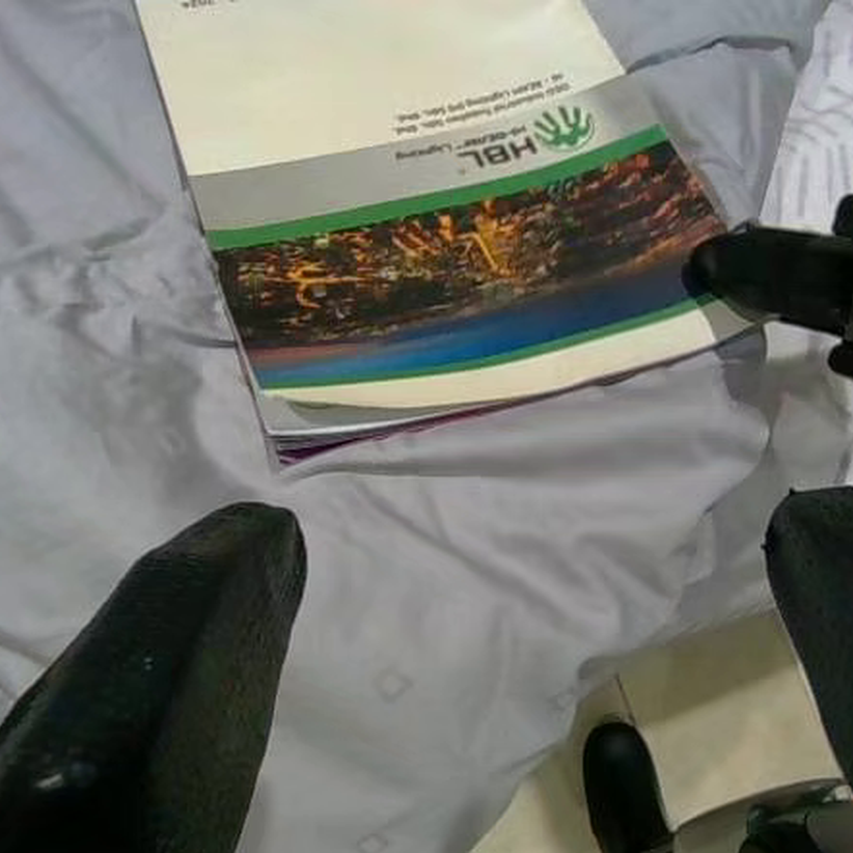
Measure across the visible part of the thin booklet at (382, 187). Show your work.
Physical size ≈ 19.8 cm
Endpoints: (208, 231), (657, 119)
Size in pixels = √((657 − 208)² + (231 − 119)²) = 463 px
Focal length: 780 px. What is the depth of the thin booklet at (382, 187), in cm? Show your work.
Distance = focal length × physical size ÷ size in pixels = 780 × 19.8 ÷ 463 = 33.4 cm
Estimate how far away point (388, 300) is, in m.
0.298
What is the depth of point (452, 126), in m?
0.338
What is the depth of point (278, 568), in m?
0.094
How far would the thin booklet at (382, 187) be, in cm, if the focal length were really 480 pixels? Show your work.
Distance = focal length × physical size ÷ size in pixels = 480 × 19.8 ÷ 463 = 20.5 cm
